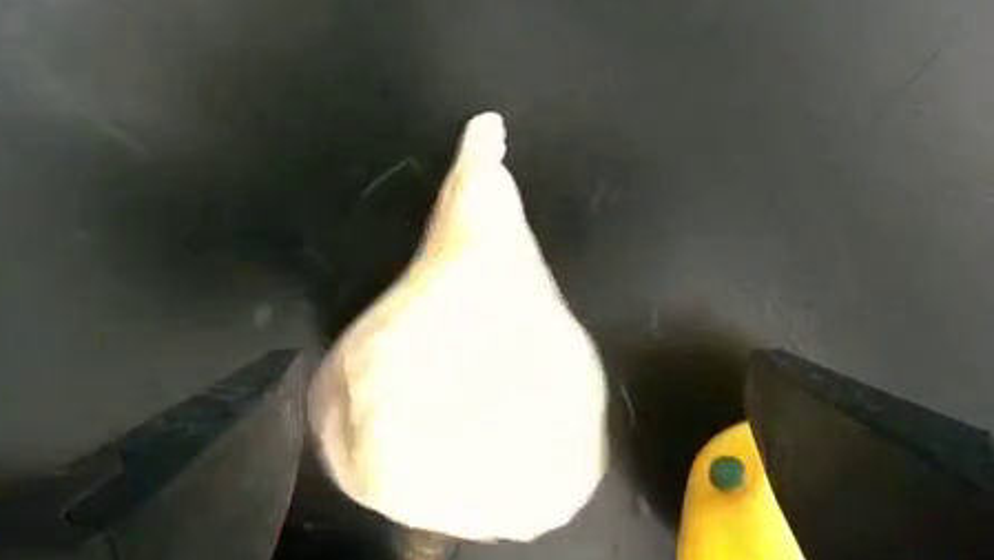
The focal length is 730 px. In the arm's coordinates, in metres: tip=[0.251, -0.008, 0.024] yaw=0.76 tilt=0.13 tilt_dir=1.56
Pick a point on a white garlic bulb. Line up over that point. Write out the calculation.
White garlic bulb: pixel (463, 370)
Going straight down, the gripper lands at: (526, 344)
Gap right in the image ≈ -0.011 m
Gap up in the image ≈ -0.003 m
Image right, in the arm's axes = (cos(yaw), sin(yaw)) = (cos(0.76), sin(0.76)) = (0.725, 0.689)
Image up, in the arm's axes = (-sin(yaw), cos(yaw)) = (-0.689, 0.725)
Move = gap right * image right + gap up * image up = -0.011 * (0.725, 0.689) + (-0.003) * (-0.689, 0.725) = (-0.006, -0.010) m
Target = tip + move = (0.251, -0.008) + (-0.006, -0.010) = (0.245, -0.018) m
Distance to move = sqrt((-0.006)^2 + (-0.010)^2) = 0.012 m
Lined up before the move (within 0.02 m)? 0.012 < 0.02, so yes
